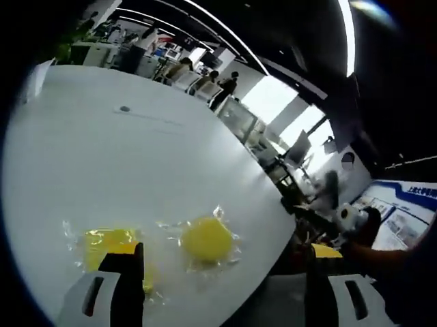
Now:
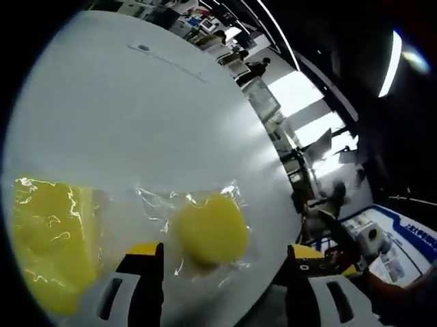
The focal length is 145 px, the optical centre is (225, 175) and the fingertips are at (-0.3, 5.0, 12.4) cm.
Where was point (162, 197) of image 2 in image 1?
[173, 226]
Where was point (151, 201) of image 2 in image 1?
[168, 229]
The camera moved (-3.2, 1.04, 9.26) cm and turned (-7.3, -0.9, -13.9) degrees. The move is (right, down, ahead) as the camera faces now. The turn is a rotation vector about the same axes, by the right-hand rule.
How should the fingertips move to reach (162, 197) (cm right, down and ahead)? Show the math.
In image 1: (173, 226)
Lens distortion: small
Without the rotation = (173, 226) rotated by (7.3, 0.9, 13.9) degrees = (169, 193)
Shift in x = 169 - 162 = 7 px, too small to triangulate
Depth by eye ~ 14.5 cm
Right of the camera ~ -6.8 cm
Down from the camera ~ 2.4 cm
Offset = (right, down, depth) - fingertips = (-6.8, 2.4, 14.5) - (-0.3, 5.0, 12.4) = (-6.5, -2.6, 2.1) cm
If I closed now, would that point be between the fingertips? no
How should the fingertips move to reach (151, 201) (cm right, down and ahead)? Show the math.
In image 1: (168, 229)
Lens distortion: too large to triangulate
Depth by eye ~ 13.3 cm
Right of the camera ~ -7.6 cm
Down from the camera ~ 2.6 cm
Offset = (right, down, depth) - fingertips = (-7.6, 2.6, 13.3) - (-0.3, 5.0, 12.4) = (-7.3, -2.4, 0.9) cm
If I closed now, would that point be between the fingertips? no
